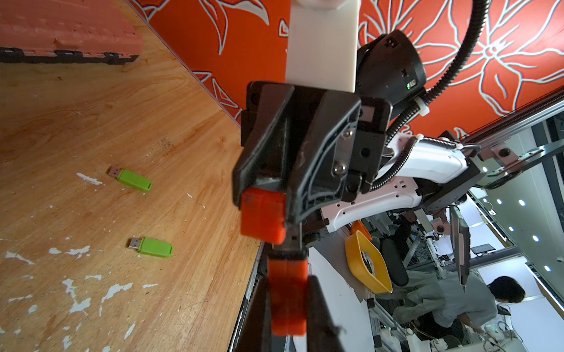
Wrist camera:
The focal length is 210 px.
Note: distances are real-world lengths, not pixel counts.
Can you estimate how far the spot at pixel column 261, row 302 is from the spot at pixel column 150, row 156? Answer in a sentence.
The 3D distance between the spot at pixel column 150, row 156 and the spot at pixel column 261, row 302 comes to 38.3 cm.

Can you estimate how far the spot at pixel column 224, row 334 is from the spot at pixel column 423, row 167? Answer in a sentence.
The 3D distance between the spot at pixel column 423, row 167 and the spot at pixel column 224, row 334 comes to 39.0 cm.

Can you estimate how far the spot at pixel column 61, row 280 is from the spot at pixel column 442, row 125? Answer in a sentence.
The 3D distance between the spot at pixel column 442, row 125 and the spot at pixel column 61, row 280 comes to 85.3 cm.

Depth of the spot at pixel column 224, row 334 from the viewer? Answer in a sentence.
Seen from the camera, the spot at pixel column 224, row 334 lies at a depth of 33.4 cm.

